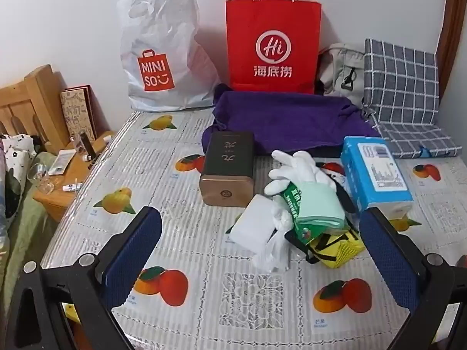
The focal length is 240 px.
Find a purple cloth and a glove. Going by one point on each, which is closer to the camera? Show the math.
Purple cloth: pixel (289, 122), depth ≈ 55.6 cm
Glove: pixel (300, 168), depth ≈ 33.3 cm
Compare the depths: 33.3 < 55.6
Closer: glove
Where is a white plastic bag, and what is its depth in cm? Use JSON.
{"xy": [169, 70], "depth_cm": 49.2}
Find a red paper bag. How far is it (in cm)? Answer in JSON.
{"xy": [272, 36], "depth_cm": 52.8}
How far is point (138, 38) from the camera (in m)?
0.44
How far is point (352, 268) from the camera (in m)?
0.28
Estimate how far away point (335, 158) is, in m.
0.47
